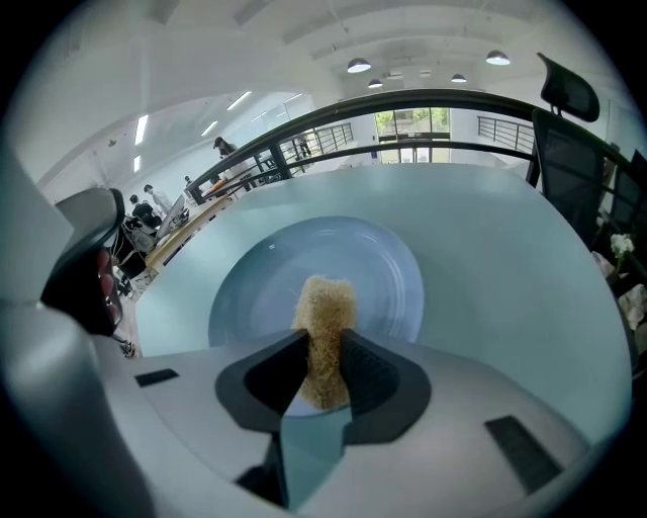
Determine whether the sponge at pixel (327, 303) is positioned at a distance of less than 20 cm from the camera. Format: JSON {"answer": true}
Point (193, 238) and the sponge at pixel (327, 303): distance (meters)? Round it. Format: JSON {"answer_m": 0.72}
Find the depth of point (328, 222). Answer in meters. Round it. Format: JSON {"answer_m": 0.24}
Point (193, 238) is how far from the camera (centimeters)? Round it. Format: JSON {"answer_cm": 54}
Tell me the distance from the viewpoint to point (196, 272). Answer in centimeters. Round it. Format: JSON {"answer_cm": 31}
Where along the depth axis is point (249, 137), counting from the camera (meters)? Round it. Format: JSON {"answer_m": 4.78}
